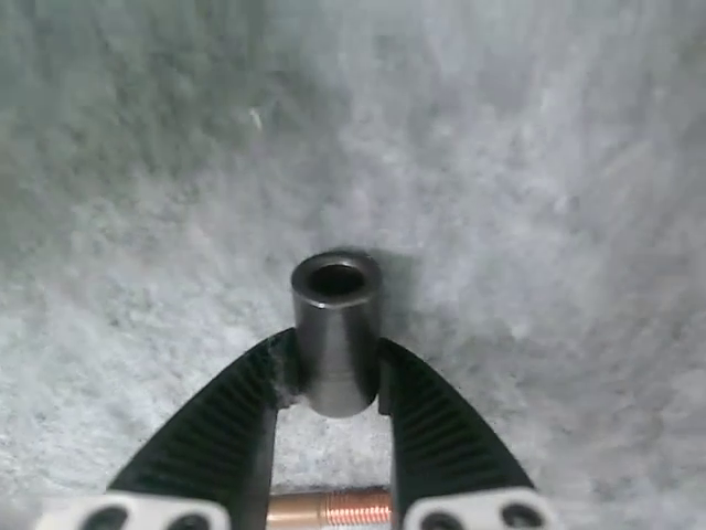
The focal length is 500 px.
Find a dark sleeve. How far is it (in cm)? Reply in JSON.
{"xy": [337, 320], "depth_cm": 9.6}
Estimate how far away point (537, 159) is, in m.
0.094
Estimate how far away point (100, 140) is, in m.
0.103
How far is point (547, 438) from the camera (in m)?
0.134
